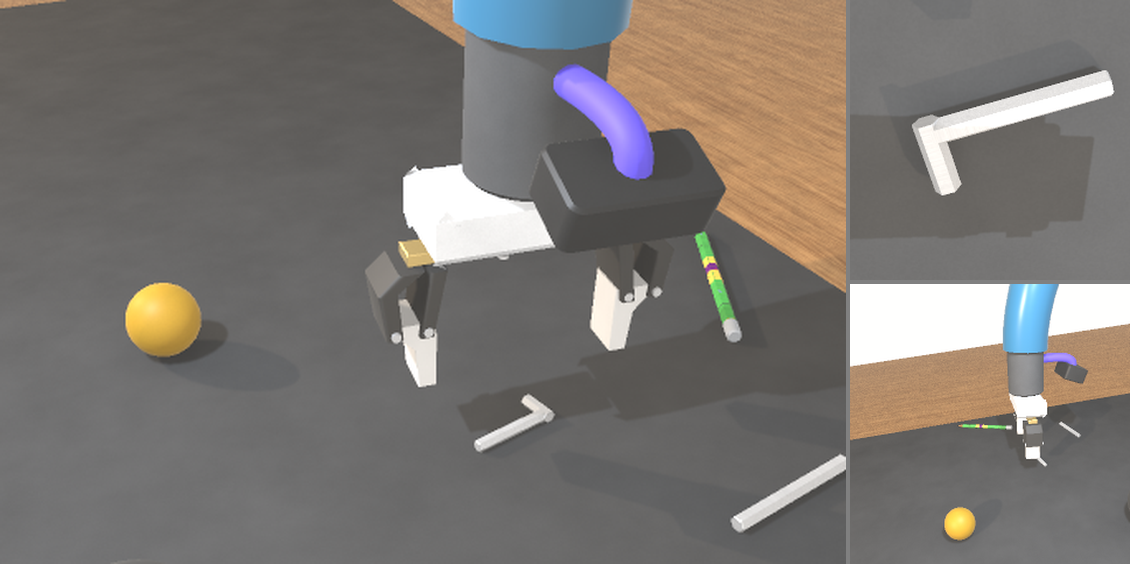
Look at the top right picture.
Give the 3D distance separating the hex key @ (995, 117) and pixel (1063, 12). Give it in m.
0.027 m
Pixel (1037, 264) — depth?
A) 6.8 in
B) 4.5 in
A)
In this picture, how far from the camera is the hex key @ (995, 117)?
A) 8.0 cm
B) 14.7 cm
B)
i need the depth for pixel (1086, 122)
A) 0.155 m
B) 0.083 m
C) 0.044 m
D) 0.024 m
A)
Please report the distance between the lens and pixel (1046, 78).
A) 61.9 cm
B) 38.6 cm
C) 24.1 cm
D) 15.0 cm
D)
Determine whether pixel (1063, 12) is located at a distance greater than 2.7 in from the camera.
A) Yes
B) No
A)
